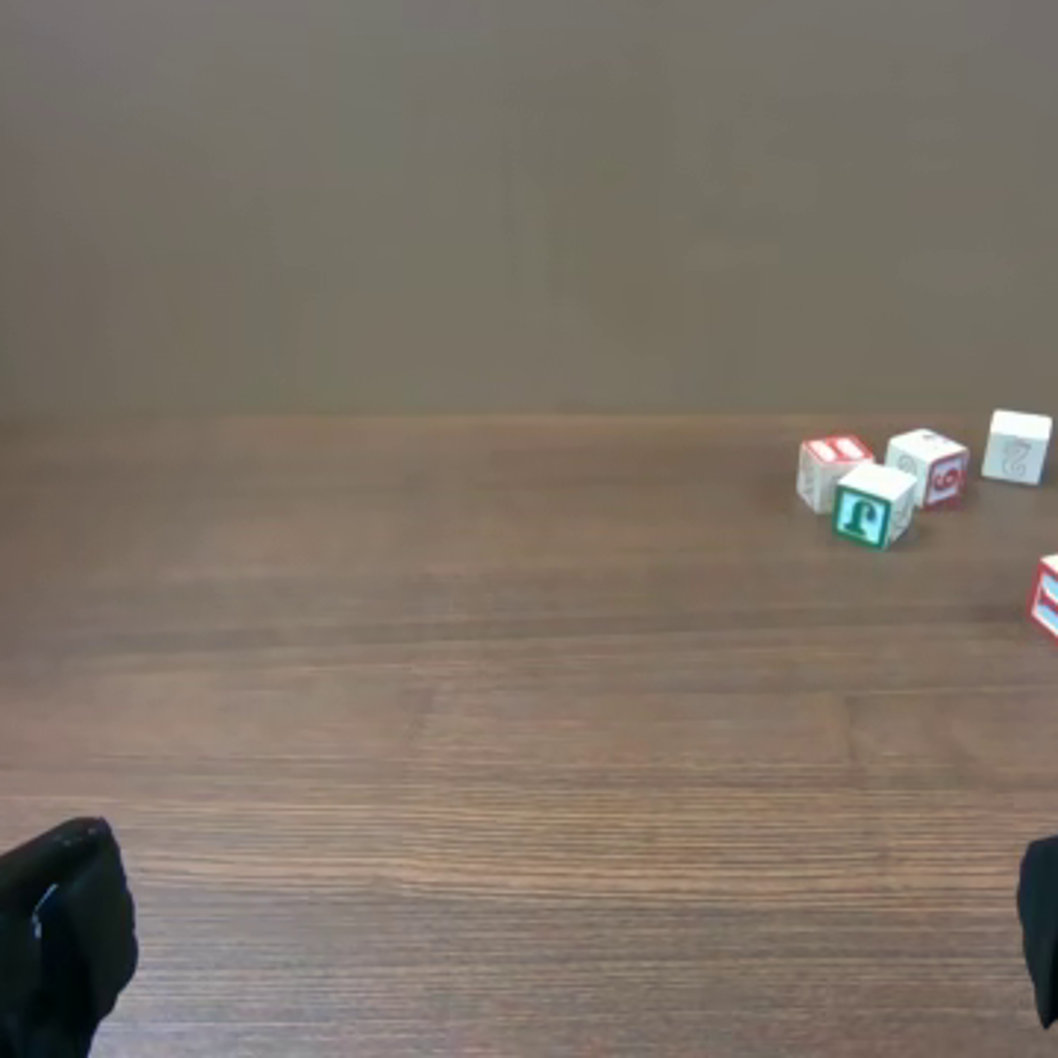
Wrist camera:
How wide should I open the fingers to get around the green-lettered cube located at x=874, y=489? Roughly 3.8 centimeters.
